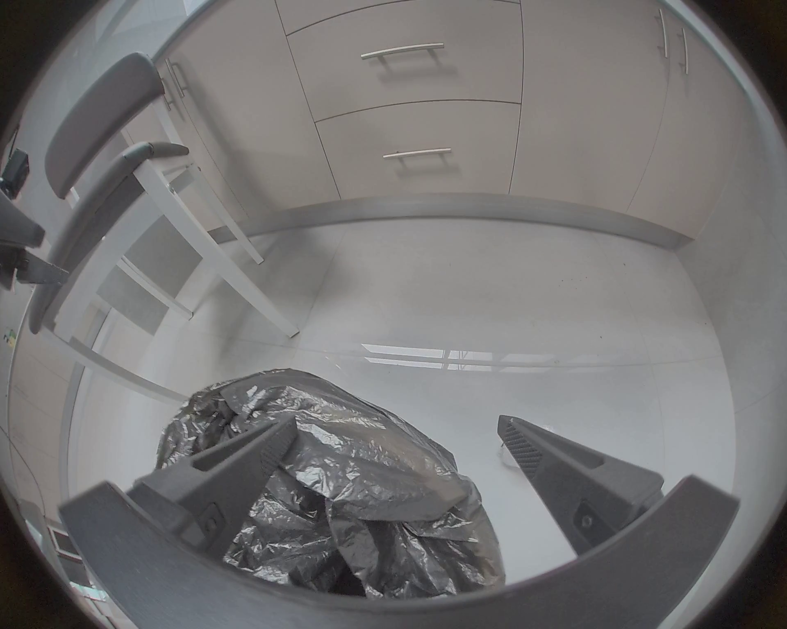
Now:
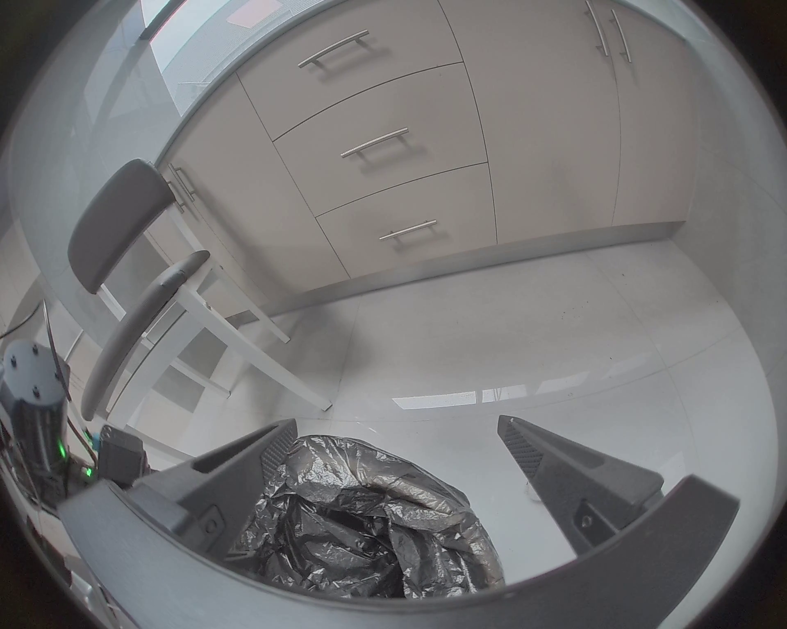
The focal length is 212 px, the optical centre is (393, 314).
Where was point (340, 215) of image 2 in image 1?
[344, 124]
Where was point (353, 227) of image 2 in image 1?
[356, 140]
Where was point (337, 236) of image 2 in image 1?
[335, 148]
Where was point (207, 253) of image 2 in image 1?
[185, 150]
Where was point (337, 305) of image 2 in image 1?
[321, 230]
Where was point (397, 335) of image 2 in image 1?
[382, 268]
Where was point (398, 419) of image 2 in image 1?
[370, 356]
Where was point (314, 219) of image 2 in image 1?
[313, 124]
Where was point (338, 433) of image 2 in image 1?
[305, 366]
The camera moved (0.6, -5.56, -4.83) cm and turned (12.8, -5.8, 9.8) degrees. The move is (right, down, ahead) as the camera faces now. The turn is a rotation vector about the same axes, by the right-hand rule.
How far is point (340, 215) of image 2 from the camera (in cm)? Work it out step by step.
Same point in image 1: (344, 124)
Lens distortion: too large to triangulate
Depth by eye: about 52.1 cm
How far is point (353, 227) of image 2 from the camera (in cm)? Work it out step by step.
Same point in image 1: (356, 140)
Lens distortion: too large to triangulate
Depth by eye: about 54.7 cm
